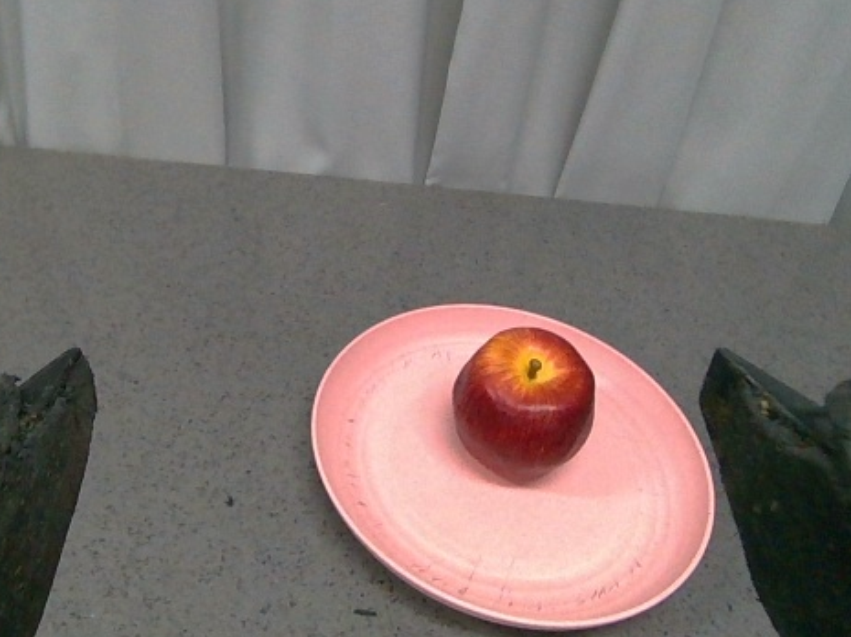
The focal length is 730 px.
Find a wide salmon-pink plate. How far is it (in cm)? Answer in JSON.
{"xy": [586, 548], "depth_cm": 39.1}
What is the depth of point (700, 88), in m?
0.655
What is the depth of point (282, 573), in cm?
37.3
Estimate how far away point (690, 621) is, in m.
0.362
